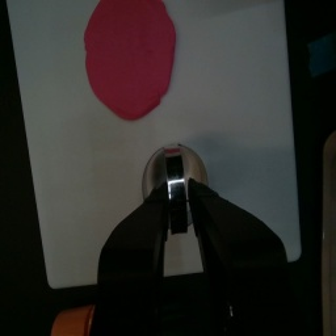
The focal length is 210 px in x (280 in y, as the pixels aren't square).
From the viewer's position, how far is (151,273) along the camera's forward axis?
0.072 metres

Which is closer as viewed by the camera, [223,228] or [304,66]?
[223,228]

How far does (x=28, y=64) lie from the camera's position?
227 millimetres

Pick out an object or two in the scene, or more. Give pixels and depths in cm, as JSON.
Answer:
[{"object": "white board", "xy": [250, 131], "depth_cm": 20.6}]

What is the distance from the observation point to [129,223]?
9.1 centimetres

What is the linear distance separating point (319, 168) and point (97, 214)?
0.759 ft

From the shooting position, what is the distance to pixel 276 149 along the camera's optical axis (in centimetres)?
20.4

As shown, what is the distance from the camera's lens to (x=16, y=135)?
0.233 meters

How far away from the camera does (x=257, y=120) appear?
0.205 meters

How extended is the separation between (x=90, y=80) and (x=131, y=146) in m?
0.070

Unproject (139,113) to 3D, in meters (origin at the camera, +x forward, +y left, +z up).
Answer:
(0.215, 0.028, 0.043)

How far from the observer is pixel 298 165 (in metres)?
0.203

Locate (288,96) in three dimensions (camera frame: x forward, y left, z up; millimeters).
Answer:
(202, -120, 54)

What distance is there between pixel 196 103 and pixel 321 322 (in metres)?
0.208

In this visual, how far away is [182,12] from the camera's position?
208mm

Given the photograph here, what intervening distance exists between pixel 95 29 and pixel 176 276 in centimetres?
21.6

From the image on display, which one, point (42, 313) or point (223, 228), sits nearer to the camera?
point (223, 228)
